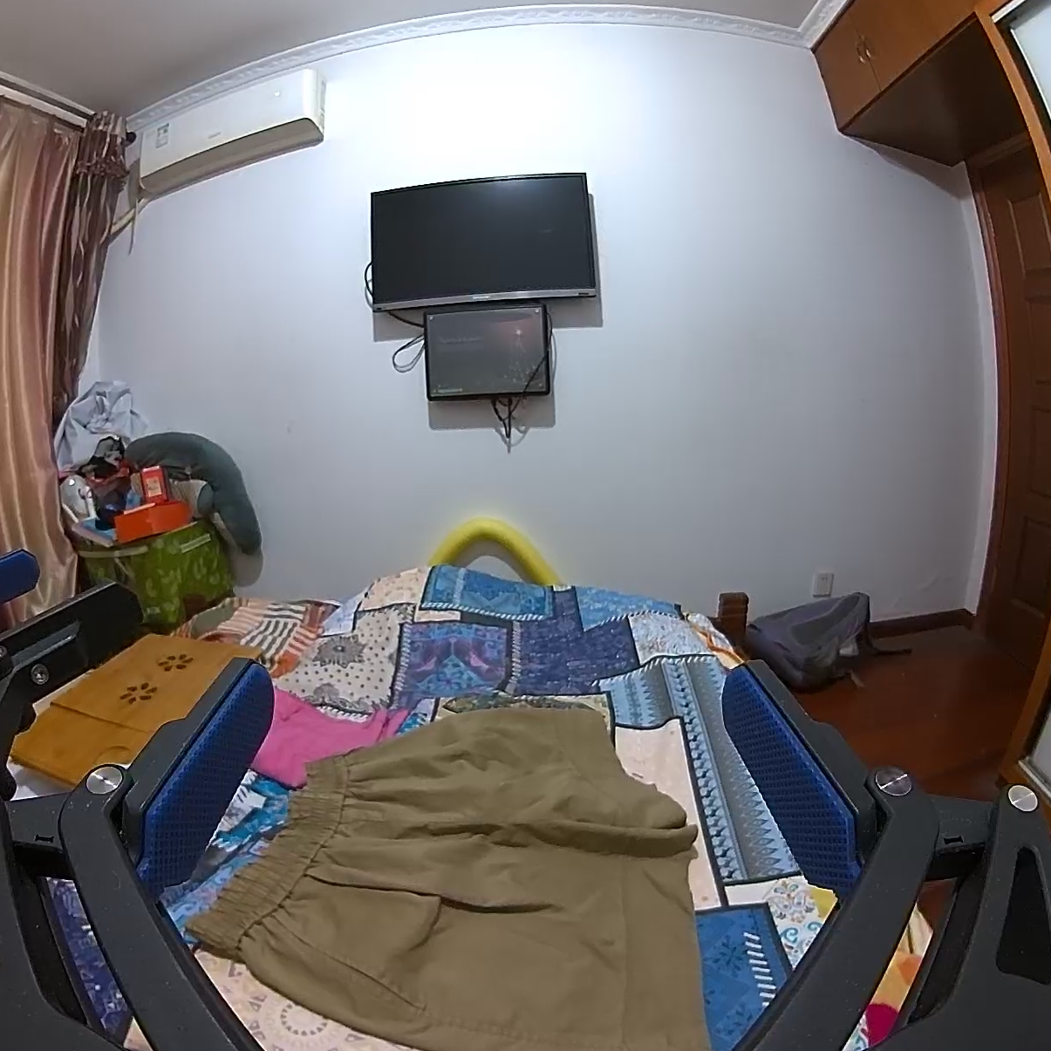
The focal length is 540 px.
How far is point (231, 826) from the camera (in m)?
0.499
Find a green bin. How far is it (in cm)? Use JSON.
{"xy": [161, 580], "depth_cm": 147.3}
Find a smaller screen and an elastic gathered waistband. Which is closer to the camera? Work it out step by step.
Smaller screen: pixel (487, 353), depth ≈ 162.7 cm
Elastic gathered waistband: pixel (268, 863), depth ≈ 34.1 cm
Depths: 34.1 < 162.7
Closer to the camera: elastic gathered waistband
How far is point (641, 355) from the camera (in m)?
1.650
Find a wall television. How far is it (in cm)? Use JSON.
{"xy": [482, 240], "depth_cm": 155.0}
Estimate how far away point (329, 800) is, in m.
0.450
